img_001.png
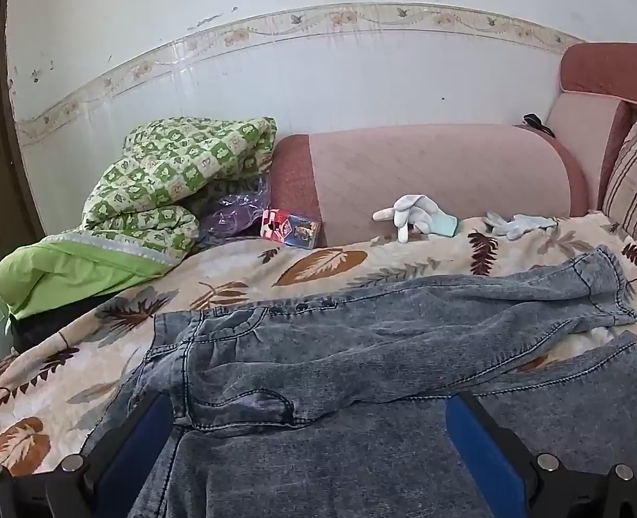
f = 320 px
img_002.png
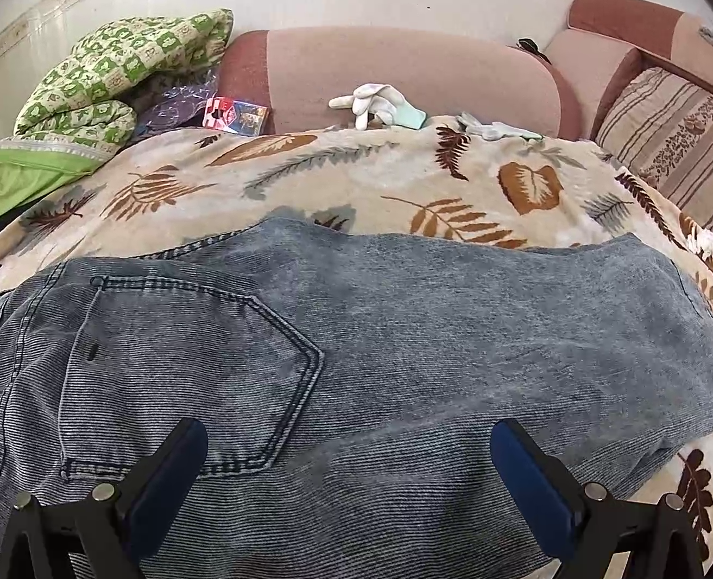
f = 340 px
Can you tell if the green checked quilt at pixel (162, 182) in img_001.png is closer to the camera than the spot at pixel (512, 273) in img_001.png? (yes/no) no
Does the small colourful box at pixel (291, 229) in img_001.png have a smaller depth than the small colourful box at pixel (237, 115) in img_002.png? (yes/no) no
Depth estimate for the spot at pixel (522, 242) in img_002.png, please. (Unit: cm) 27.6
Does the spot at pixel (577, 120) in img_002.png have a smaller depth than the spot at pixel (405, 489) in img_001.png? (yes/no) no
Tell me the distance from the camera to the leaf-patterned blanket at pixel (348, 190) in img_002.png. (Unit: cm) 32.5
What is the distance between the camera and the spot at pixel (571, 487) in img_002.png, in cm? 5.9
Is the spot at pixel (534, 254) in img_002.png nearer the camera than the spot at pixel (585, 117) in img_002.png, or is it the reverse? spot at pixel (534, 254) in img_002.png
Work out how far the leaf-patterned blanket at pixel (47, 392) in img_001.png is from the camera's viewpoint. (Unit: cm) 29.8
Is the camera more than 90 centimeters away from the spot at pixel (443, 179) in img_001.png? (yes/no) no
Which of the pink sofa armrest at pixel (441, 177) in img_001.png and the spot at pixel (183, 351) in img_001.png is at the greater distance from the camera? pink sofa armrest at pixel (441, 177) in img_001.png
